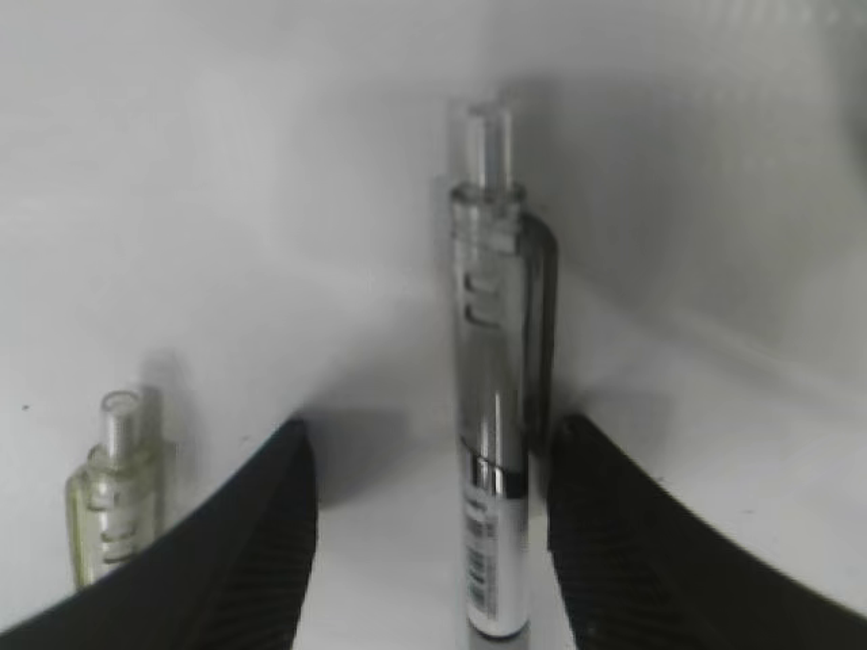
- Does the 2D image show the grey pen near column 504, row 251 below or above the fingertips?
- above
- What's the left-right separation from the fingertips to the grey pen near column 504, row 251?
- 0.010 metres to the right
